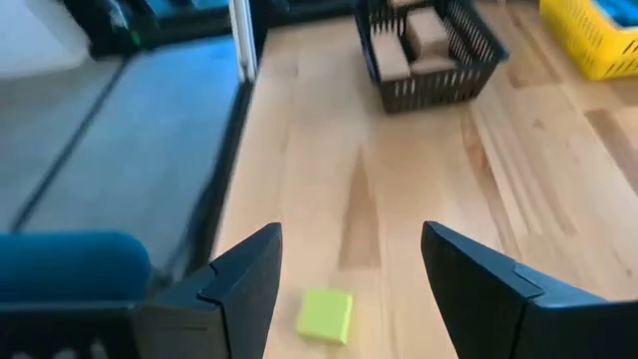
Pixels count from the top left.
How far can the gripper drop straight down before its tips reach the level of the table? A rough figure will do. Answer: around 13 centimeters
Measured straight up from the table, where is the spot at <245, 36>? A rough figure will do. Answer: around 4 centimeters
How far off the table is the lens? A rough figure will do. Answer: around 23 centimeters
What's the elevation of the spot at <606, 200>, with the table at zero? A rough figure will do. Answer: around 0 centimeters
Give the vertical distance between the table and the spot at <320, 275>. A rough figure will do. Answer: around 0 centimeters
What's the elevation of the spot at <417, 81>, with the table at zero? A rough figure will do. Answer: around 5 centimeters
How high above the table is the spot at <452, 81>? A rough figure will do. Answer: around 4 centimeters
